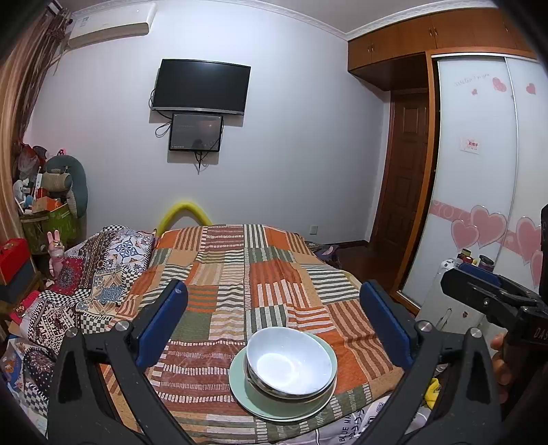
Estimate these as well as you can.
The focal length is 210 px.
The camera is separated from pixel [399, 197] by 6.7 feet.
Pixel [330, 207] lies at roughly 7.2 feet from the camera.
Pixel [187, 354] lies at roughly 1.1 feet from the camera.
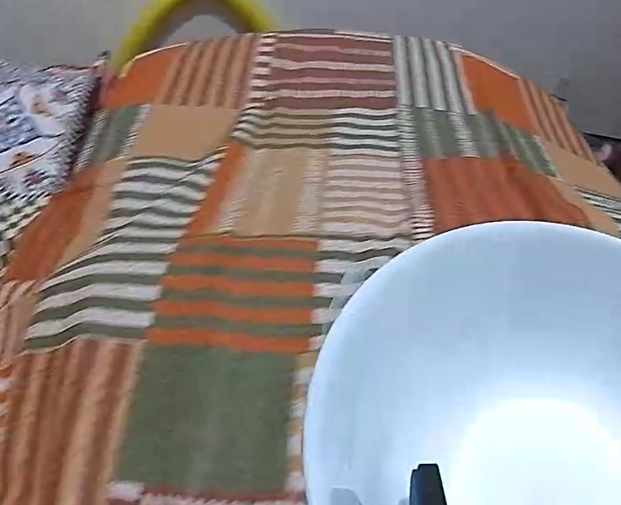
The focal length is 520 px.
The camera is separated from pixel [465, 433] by 0.4 feet.
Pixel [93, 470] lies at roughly 0.9 feet from the camera.
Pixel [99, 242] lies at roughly 1.6 feet from the camera.
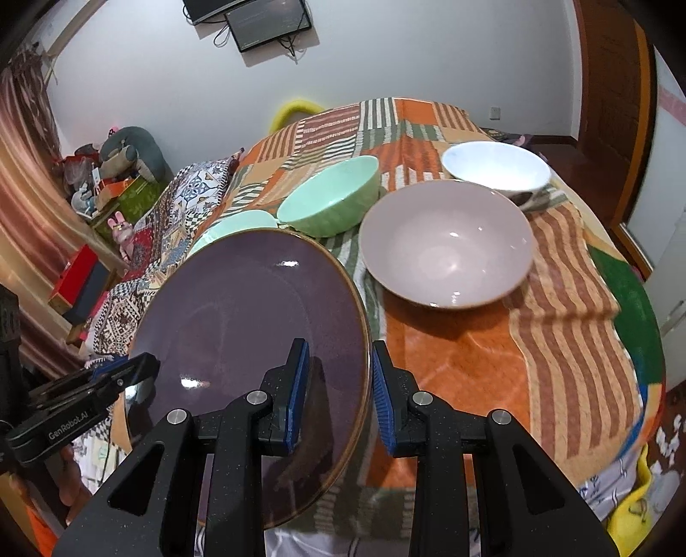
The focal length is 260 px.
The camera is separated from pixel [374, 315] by 0.8 feet.
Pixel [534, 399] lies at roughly 0.4 feet from the camera.
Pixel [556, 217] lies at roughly 0.7 feet from the camera.
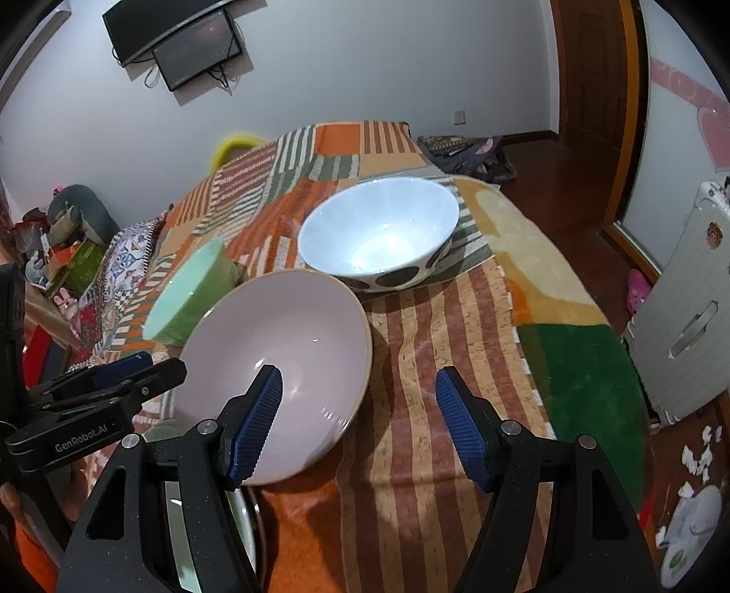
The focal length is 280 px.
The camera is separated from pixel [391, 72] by 3.6 feet.
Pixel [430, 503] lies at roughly 0.4 feet from the camera.
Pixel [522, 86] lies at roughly 3.9 feet from the camera.
